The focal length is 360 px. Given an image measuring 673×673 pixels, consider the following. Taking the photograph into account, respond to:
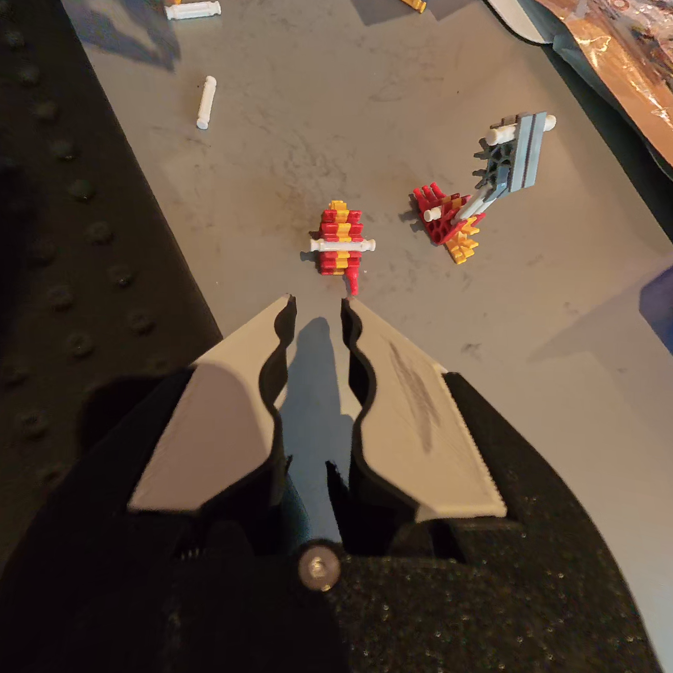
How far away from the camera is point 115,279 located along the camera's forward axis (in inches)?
5.68

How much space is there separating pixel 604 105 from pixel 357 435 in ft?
1.147

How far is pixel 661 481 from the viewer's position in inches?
7.93

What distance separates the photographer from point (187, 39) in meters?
0.213

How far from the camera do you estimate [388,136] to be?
0.749ft

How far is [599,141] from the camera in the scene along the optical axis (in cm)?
27.3

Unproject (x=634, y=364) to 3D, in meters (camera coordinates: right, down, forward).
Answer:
(0.175, 0.017, 0.221)

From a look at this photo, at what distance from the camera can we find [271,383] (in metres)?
0.097

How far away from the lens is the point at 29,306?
0.440 feet

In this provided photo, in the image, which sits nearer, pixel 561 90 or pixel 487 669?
pixel 487 669

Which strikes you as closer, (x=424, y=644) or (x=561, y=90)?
(x=424, y=644)

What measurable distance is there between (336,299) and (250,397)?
0.361ft

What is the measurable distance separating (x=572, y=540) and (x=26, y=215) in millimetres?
204

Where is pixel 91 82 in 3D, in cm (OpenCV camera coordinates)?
(-12.1, -12.4, 17.2)

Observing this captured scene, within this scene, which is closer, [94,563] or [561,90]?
[94,563]

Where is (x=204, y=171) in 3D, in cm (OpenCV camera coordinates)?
(-7.2, -8.8, 19.1)

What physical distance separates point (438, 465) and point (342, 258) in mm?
130

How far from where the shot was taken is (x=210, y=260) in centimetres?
17.8

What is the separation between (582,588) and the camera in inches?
2.15

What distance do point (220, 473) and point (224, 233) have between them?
145 millimetres

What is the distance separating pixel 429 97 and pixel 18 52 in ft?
0.748
